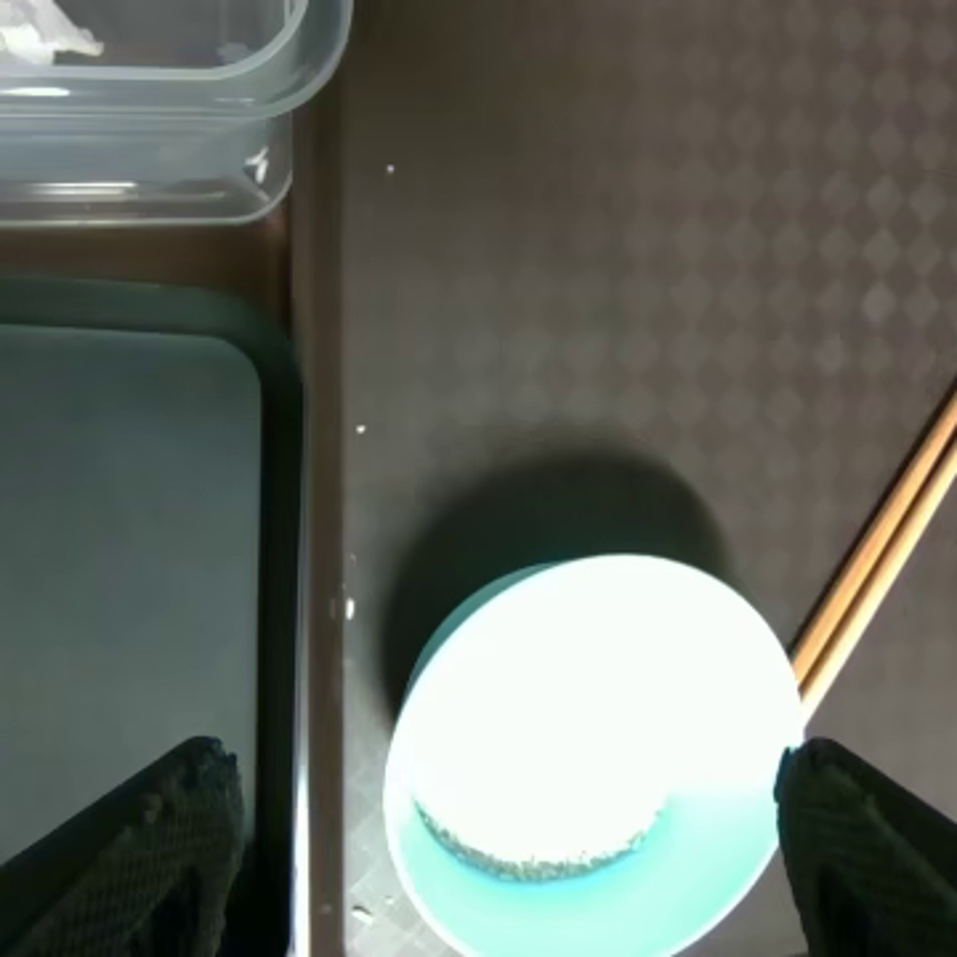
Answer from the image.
**How much should the hand move up or down, in its own frame, to line up with the tray at (679, 221)? I need it in centimetres.**
2.6 cm up

**The tray at (679, 221): left or right of the hand?**
right

**What is the lateral distance, with direction, from the gripper tips to the bowl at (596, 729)? I need it in centimetres.**
2.9 cm right

